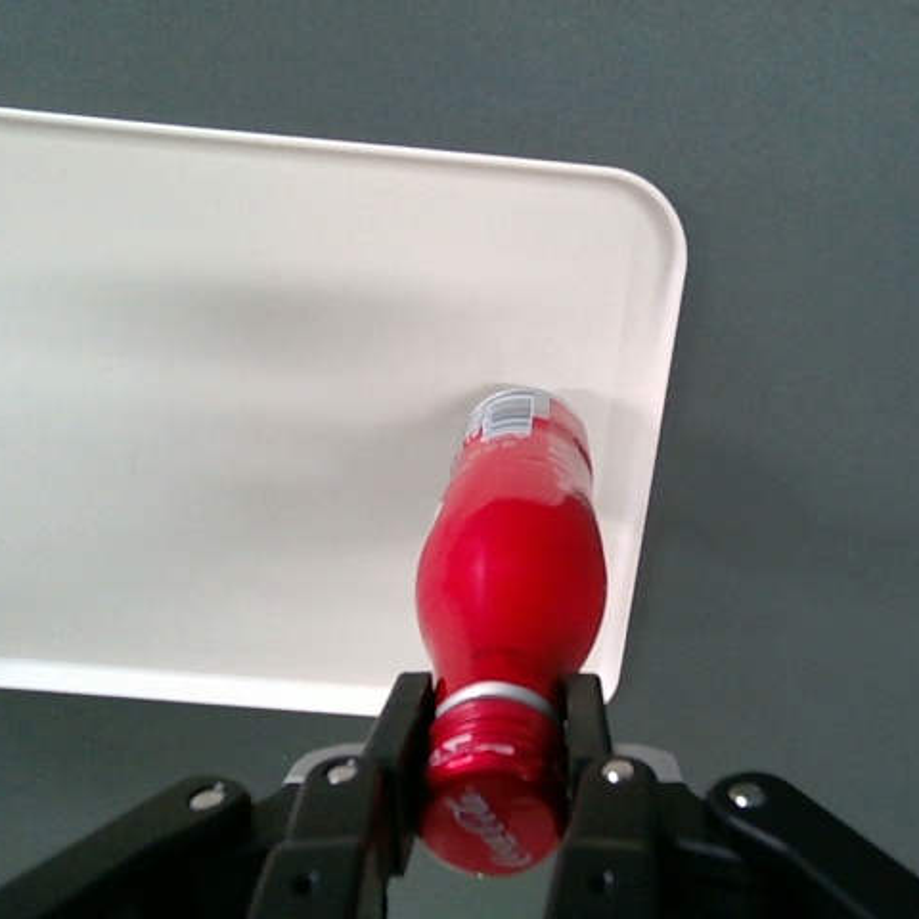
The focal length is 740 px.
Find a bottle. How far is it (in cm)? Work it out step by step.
Location: (512, 575)
Edge pixels: (422, 631), (596, 631)
Size in pixels = 596 - 422 = 174 px
Physical size ≈ 4.2 cm
Depth = focal length · physical size / size in pixels = 740 · 4.2 / 174 = 17.9 cm
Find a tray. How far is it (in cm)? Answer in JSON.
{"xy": [209, 349], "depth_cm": 31.2}
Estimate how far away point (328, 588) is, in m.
0.36
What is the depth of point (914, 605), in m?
0.37
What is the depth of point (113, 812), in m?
0.41
